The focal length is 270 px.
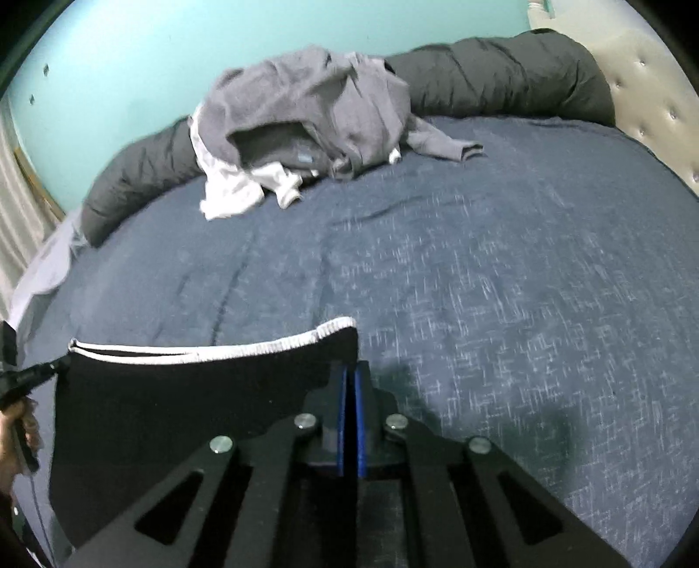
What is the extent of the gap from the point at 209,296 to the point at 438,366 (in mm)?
261

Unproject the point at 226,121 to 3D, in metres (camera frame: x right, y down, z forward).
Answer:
(-0.199, -0.287, 0.326)

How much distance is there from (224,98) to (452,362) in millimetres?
510

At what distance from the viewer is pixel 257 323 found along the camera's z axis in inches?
9.67

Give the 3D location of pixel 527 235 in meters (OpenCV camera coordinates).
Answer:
(0.184, -0.068, 0.229)

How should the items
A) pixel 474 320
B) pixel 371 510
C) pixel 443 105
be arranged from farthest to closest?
pixel 443 105, pixel 474 320, pixel 371 510

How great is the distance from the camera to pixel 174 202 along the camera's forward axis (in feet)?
1.812

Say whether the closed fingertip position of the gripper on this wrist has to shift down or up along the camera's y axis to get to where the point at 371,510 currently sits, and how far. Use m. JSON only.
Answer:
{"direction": "down", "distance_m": 0.093}

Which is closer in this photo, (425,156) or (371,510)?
(371,510)

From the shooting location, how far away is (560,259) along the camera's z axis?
7.86 inches

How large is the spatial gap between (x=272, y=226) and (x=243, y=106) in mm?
221

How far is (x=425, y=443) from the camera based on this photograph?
69 mm

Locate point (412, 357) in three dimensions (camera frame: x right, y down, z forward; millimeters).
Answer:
(45, 41, 189)

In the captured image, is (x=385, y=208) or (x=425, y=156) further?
(x=425, y=156)

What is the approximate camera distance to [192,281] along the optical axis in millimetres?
323

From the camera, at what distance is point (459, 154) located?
33.4cm

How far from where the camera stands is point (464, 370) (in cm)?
17.1

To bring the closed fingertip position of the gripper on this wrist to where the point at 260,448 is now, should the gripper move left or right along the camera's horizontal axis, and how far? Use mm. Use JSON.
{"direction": "left", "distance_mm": 27}

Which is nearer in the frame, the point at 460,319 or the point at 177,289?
the point at 460,319

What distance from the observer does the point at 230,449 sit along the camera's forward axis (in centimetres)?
6.4

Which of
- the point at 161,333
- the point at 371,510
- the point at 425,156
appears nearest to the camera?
the point at 371,510

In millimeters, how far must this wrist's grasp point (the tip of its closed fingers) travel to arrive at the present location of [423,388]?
70

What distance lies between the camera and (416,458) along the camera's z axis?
0.063 metres

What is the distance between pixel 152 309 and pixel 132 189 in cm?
58.6

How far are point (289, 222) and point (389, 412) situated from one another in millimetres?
310

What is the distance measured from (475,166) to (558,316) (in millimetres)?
266

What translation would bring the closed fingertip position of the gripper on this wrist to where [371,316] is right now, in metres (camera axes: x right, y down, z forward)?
(0.016, -0.024, 0.091)
